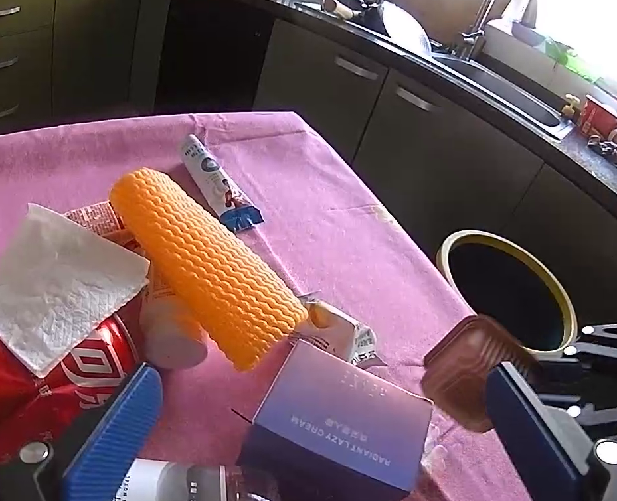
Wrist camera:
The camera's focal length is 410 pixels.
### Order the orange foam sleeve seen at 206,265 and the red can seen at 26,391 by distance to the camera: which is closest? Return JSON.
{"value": "red can"}

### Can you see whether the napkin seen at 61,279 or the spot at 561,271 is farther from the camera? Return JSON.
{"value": "spot at 561,271"}

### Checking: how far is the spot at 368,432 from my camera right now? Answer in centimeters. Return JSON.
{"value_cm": 16.9}

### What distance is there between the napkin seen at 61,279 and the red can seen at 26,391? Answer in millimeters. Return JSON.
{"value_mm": 73}

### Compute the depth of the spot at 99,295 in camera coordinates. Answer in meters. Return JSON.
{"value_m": 0.198}

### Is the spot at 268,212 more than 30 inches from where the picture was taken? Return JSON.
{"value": false}

